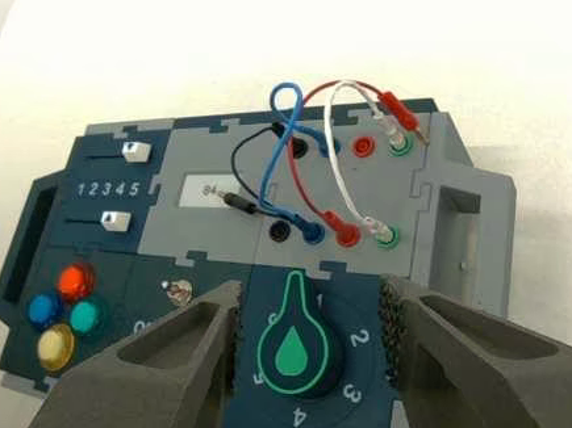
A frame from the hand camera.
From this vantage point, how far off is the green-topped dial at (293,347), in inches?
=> 11.5 in
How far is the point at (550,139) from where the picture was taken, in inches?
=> 14.9 in
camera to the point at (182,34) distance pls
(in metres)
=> 0.606 m
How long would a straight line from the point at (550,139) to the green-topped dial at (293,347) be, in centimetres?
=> 22.7 cm
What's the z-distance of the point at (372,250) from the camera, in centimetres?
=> 31.4 cm
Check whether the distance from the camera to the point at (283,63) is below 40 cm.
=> no
